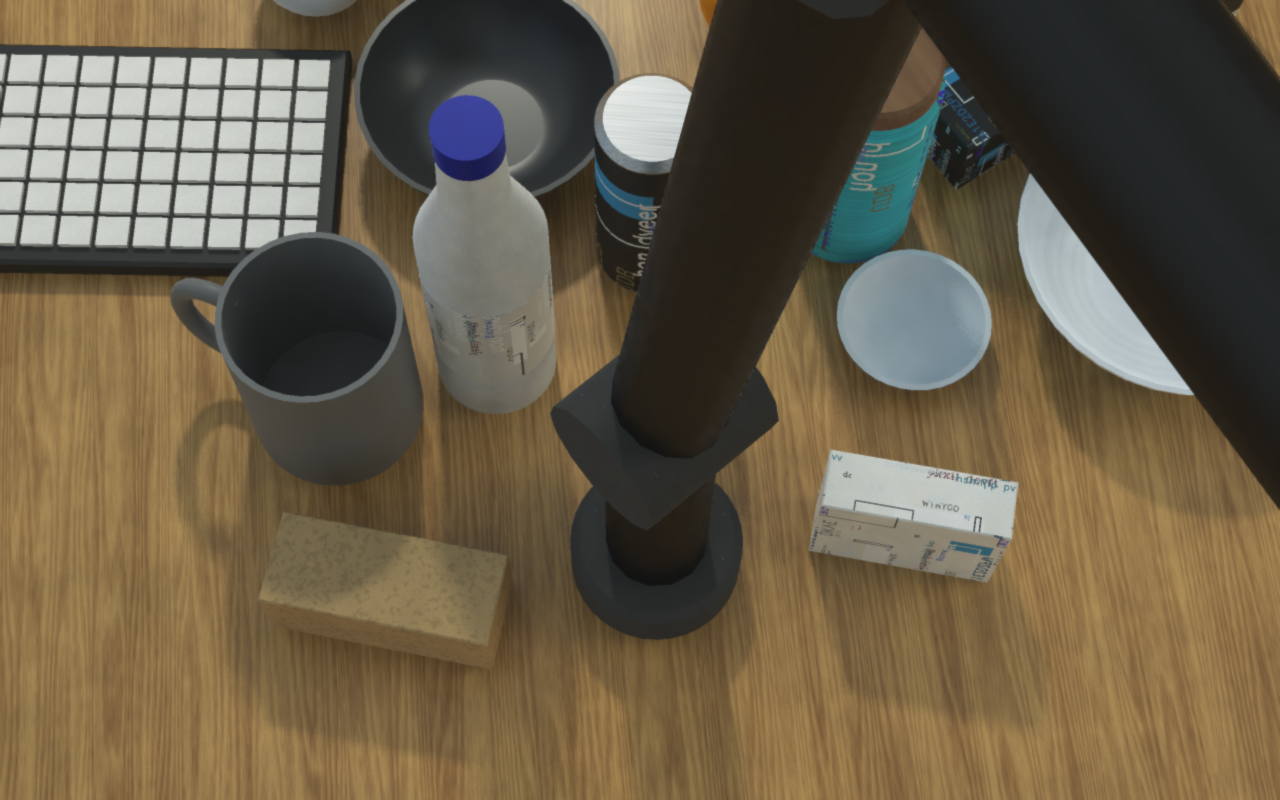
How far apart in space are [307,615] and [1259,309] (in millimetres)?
635

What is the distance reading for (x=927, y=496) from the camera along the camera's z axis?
0.921 meters

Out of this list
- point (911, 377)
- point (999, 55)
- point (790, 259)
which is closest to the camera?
point (999, 55)

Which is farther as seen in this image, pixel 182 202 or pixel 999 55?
pixel 182 202

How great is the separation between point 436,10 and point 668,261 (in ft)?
1.629

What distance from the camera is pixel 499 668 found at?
3.134 ft

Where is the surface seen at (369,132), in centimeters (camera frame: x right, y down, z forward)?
(-13.7, -13.6, 101.9)

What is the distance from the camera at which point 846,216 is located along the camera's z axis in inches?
38.82

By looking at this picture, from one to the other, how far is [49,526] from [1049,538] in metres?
0.488

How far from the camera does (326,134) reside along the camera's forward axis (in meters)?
1.049

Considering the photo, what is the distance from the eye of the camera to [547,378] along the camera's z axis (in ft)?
3.286

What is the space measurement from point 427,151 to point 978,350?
0.304 m

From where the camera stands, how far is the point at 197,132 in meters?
1.045

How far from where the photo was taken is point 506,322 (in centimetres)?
90.8

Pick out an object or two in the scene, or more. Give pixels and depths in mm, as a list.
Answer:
- mug (314,346): 1013 mm
- bottle (484,265): 864 mm

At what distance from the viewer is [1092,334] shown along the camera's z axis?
1.012 meters

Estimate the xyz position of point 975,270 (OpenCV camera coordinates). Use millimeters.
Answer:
(173, -67, 1039)

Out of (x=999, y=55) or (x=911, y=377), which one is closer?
(x=999, y=55)
